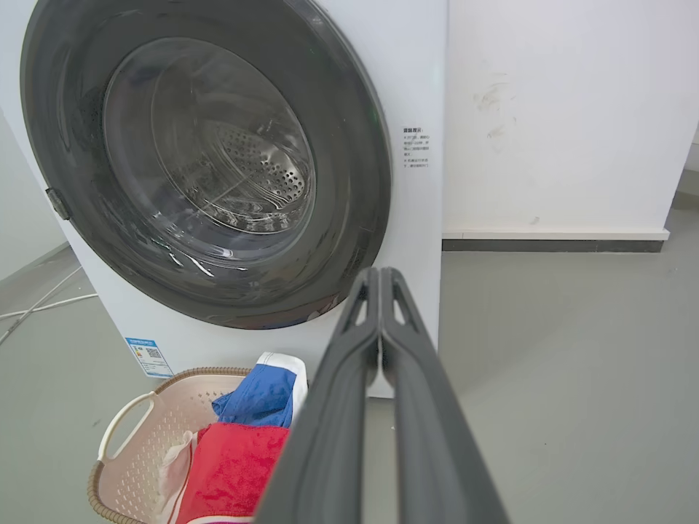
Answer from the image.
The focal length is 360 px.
I want to know how far the spot at pixel (535, 45) is from the camera. (in m) Answer in JSON. -> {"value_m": 0.800}
distance camera the spot at pixel (535, 396)
(in m) Answer in JSON. -> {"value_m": 0.663}
Camera distance of the spot at pixel (48, 303), in m? Answer in JSON. -> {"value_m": 1.143}
Which is further off, the spot at pixel (180, 121) or the spot at pixel (618, 311)? Answer in JSON. -> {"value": "spot at pixel (618, 311)"}
